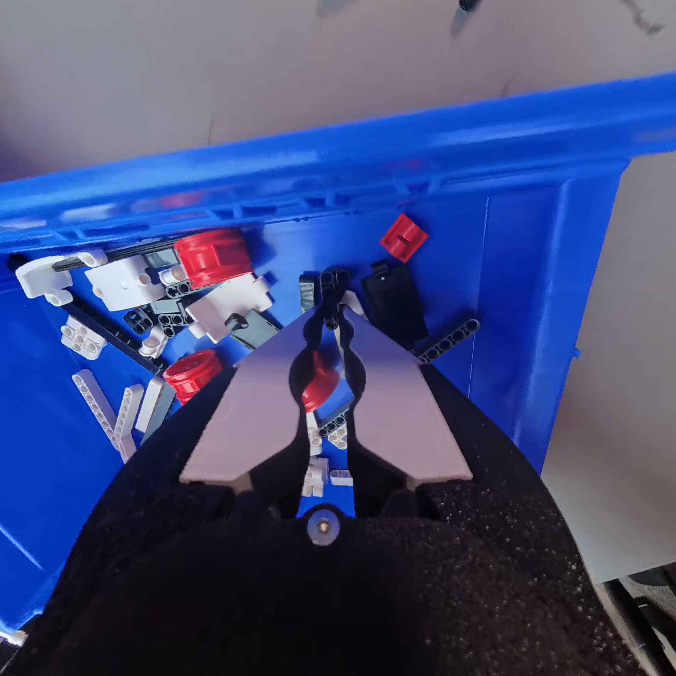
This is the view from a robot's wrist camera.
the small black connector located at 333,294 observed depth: 14.9 centimetres
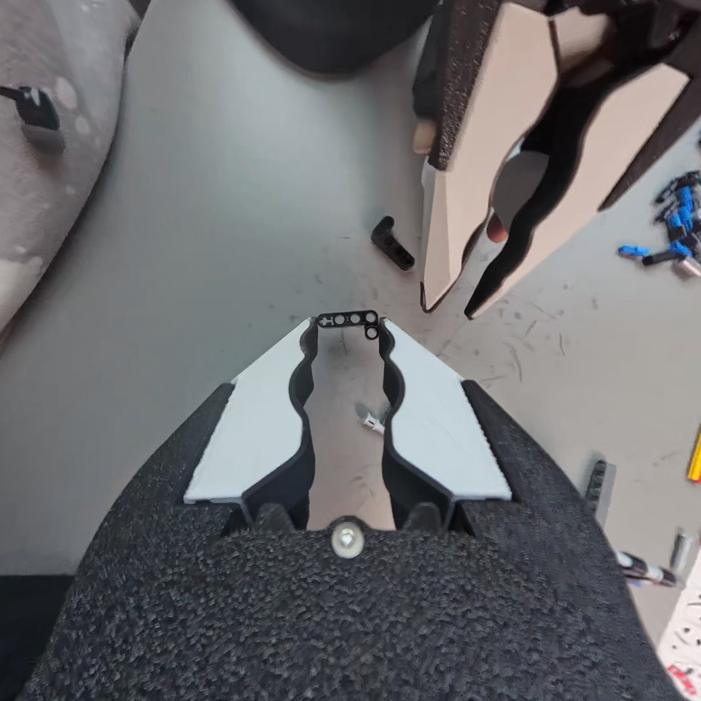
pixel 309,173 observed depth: 17.4 centimetres
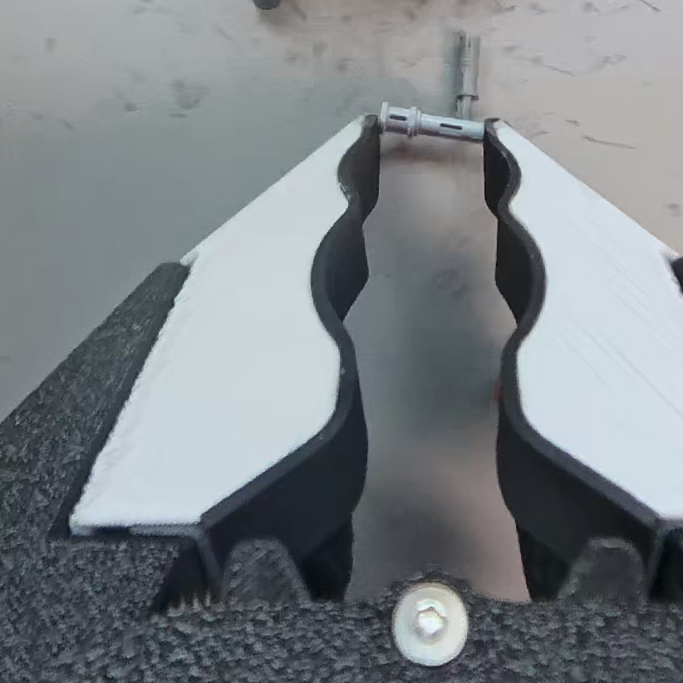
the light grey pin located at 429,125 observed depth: 14.5 centimetres
